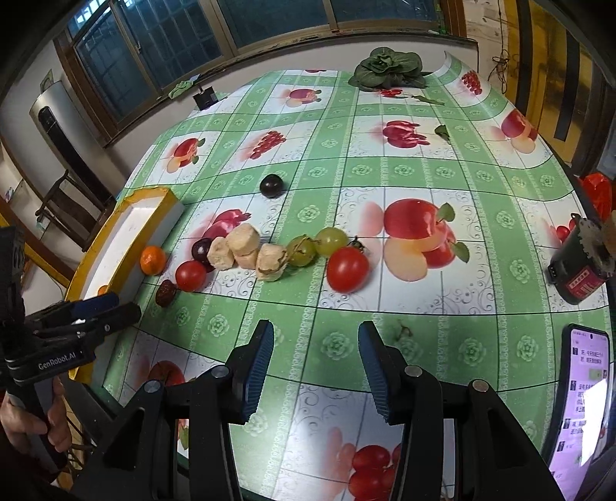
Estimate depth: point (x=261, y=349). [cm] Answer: Approximately 9.2 cm.
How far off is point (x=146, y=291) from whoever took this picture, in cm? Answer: Approximately 24.0 cm.
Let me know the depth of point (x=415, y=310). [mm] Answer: Approximately 160 mm.
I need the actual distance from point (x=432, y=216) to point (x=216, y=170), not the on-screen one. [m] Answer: Approximately 0.326 m.
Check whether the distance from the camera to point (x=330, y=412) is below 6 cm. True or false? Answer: False.
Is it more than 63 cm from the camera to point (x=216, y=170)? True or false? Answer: False.
